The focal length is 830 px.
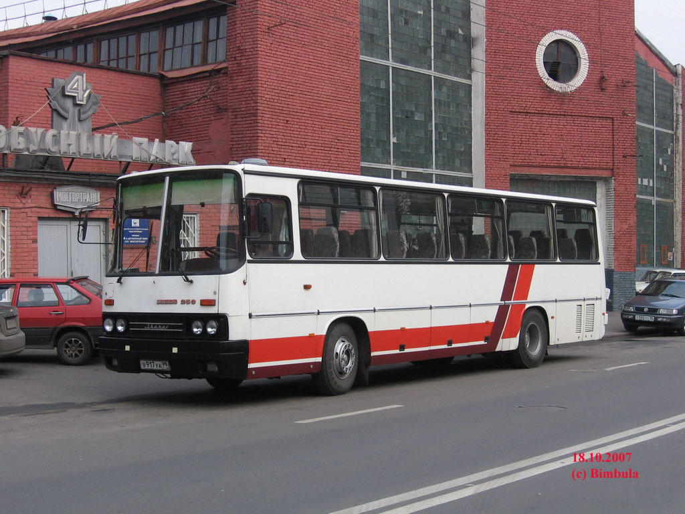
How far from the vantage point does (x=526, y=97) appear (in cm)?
2644

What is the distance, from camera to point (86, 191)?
18719 millimetres

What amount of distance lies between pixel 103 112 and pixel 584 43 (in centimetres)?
1572

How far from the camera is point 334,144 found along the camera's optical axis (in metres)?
21.0

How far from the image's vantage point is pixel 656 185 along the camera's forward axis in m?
31.1

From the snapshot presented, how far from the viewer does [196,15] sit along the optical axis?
21312 millimetres

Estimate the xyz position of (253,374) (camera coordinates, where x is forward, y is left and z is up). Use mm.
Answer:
(9859, 1056, -1388)

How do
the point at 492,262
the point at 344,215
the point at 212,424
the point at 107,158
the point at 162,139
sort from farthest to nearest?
the point at 162,139 → the point at 107,158 → the point at 492,262 → the point at 344,215 → the point at 212,424

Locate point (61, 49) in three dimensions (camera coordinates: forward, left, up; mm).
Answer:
(25203, 8479, 6276)

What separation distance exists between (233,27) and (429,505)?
16281mm

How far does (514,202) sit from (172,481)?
9.65 m

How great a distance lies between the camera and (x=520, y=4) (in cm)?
2619

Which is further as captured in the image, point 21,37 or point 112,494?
point 21,37

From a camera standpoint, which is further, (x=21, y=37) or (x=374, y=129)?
(x=21, y=37)

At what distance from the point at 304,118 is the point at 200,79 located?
296 cm

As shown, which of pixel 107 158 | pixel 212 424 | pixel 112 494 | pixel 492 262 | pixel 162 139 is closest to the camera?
pixel 112 494

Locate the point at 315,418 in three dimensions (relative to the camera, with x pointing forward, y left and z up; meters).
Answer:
(9.27, 0.30, -1.79)

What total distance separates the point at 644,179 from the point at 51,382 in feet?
78.4

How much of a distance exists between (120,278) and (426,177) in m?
14.4

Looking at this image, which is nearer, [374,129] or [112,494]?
[112,494]

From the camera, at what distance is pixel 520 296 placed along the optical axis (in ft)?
47.6

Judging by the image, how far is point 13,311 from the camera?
13.5m

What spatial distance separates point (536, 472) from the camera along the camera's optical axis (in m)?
6.61
